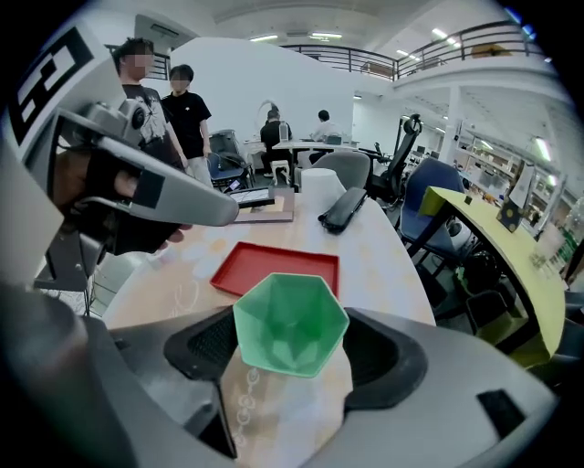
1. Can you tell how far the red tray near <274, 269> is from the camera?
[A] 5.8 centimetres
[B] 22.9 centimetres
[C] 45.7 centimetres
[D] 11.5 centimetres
B
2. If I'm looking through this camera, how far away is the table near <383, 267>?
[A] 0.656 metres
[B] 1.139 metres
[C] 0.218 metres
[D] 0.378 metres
C
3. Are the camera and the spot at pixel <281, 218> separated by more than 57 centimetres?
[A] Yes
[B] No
B
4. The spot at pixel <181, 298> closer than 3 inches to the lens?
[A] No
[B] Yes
A
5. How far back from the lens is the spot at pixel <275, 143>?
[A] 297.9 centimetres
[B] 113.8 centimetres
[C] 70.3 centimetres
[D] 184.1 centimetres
D
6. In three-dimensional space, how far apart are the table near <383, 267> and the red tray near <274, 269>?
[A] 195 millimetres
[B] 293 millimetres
A
